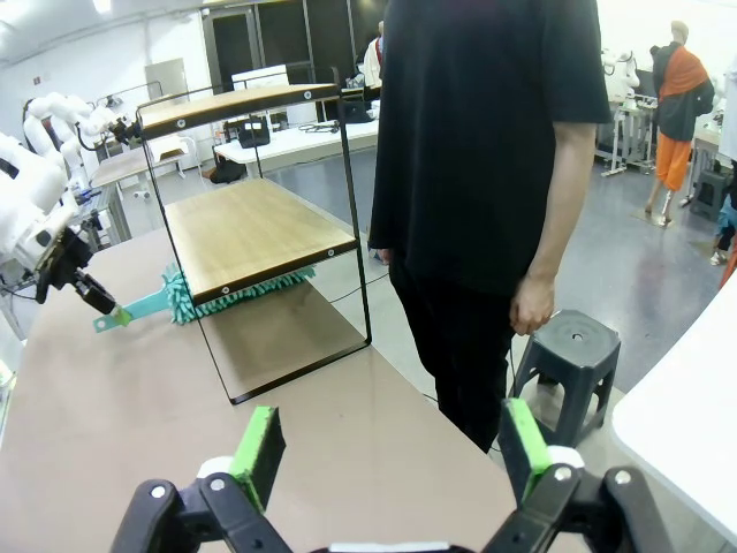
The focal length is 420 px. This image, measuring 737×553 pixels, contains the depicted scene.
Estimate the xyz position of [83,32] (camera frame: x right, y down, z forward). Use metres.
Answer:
(-3.912, -3.481, 3.886)

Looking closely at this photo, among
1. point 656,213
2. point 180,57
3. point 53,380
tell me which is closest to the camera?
point 53,380

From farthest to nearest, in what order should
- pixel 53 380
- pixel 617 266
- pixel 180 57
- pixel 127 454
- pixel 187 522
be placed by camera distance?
pixel 180 57 > pixel 617 266 > pixel 53 380 > pixel 127 454 > pixel 187 522

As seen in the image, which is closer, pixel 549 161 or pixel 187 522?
pixel 187 522

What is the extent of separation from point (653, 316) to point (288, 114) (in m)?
4.535

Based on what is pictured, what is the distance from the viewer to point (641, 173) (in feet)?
11.552

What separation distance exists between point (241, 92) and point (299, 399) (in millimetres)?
365

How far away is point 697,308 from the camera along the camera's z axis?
66.75 inches

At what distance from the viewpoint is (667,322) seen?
1656 mm

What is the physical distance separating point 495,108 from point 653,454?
1.551 ft

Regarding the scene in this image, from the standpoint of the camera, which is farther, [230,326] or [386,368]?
[230,326]

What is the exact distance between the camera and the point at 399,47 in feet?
2.004

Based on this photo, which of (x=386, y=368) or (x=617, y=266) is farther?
(x=617, y=266)

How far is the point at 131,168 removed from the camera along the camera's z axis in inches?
78.91

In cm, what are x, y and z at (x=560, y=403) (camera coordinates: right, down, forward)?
(66.2, 40.3, 130.3)

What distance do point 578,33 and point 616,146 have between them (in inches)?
154.09

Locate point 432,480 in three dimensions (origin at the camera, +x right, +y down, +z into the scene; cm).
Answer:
(6.2, 19.2, 38.1)

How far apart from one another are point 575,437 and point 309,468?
3.331 ft

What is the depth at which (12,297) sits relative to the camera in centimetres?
203.1

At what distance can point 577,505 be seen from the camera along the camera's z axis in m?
0.085

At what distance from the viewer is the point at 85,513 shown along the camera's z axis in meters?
0.347

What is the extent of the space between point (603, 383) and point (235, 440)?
1.164 metres

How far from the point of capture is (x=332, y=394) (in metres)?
0.500
